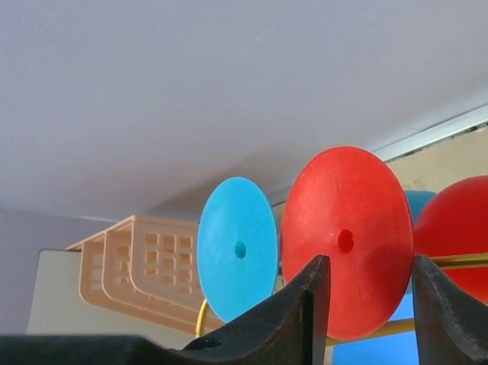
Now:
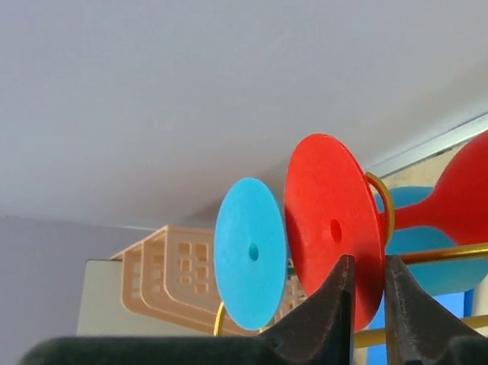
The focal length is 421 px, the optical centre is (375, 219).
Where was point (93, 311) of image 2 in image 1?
[46, 303]
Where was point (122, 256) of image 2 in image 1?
[81, 247]
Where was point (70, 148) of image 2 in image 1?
[31, 132]
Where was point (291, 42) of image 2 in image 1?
[273, 38]
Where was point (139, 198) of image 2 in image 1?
[100, 188]
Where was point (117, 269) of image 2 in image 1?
[74, 259]
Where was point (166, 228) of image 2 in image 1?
[132, 218]
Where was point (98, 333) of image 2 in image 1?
[52, 326]
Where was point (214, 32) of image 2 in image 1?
[197, 22]
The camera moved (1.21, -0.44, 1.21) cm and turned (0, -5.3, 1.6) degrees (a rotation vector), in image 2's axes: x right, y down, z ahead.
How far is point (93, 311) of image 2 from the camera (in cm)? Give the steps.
Same point in image 1: (46, 303)
Lens distortion: too large to triangulate
Depth ≈ 59.9 cm
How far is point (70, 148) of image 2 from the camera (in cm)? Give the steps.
Same point in image 1: (31, 132)
Lens distortion: too large to triangulate
Depth ≈ 48.1 cm
